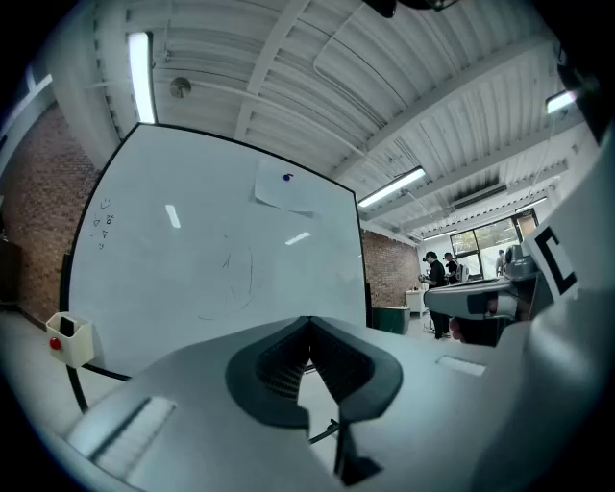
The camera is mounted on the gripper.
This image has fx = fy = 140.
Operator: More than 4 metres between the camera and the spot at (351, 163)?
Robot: No
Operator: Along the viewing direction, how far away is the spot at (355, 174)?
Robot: 2.3 metres.
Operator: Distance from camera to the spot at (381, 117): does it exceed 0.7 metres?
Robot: Yes
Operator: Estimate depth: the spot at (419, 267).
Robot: The spot at (419, 267) sits about 5.0 metres away.
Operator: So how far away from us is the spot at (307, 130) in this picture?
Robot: Its depth is about 1.5 metres.
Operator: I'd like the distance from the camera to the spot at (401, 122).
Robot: Roughly 1.2 metres.
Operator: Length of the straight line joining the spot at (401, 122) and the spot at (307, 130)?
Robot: 1.1 metres or so.
